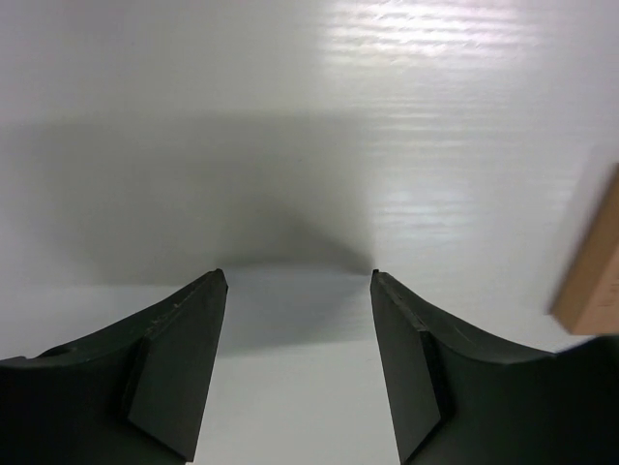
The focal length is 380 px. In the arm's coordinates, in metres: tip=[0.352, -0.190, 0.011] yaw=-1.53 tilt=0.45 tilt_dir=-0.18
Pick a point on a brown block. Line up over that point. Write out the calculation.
Brown block: at (585, 307)
Spot straight below the gripper: (295, 272)
Gap right in the picture ≈ 0.122 m
Gap up in the picture ≈ -0.018 m
Picture right, in the arm's axes = (cos(yaw), sin(yaw)) = (cos(-1.53), sin(-1.53)) = (0.041, -0.999)
Picture up, in the arm's axes = (-sin(yaw), cos(yaw)) = (0.999, 0.041)
Move = gap right * picture right + gap up * picture up = 0.122 * (0.041, -0.999) + (-0.018) * (0.999, 0.041) = (-0.013, -0.123) m
Target = tip + move = (0.352, -0.190) + (-0.013, -0.123) = (0.339, -0.313) m
Length of the move = sqrt((-0.013)^2 + (-0.123)^2) = 0.124 m
Lined up before moving (within 0.02 m)? 0.124 >= 0.02, so no
